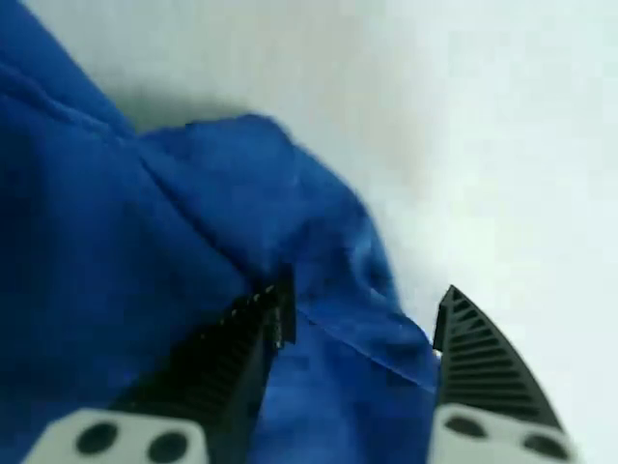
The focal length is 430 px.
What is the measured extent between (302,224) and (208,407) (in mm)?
69

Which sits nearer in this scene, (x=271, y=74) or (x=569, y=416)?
(x=271, y=74)

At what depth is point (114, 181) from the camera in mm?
129

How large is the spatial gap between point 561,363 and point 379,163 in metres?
0.118

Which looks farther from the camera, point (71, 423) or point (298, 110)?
point (298, 110)

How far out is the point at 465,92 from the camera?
0.506ft

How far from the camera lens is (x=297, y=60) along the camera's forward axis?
0.140 metres

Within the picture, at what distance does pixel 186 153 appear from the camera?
0.130 meters

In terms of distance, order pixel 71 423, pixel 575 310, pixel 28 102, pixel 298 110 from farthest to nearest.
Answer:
pixel 575 310 > pixel 298 110 > pixel 28 102 > pixel 71 423

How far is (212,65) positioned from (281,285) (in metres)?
0.071

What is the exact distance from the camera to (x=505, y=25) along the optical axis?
0.153 meters

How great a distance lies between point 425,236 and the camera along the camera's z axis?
0.160 meters

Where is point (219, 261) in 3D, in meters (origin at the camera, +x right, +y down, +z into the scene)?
(-0.032, 0.009, 0.140)

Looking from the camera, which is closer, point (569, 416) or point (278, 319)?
point (278, 319)

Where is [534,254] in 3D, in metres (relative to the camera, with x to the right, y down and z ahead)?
(0.084, 0.009, 0.170)

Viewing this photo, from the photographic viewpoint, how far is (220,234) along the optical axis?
5.41 inches

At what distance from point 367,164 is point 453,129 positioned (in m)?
0.034

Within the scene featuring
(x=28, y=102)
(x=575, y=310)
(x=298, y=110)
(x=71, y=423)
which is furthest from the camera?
(x=575, y=310)

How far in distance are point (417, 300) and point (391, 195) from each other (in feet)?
0.136

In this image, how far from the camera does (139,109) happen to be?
0.133 meters

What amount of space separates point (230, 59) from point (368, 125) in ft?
0.162

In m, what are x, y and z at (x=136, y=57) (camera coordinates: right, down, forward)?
(-0.054, -0.052, 0.131)

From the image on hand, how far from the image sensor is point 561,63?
0.160m
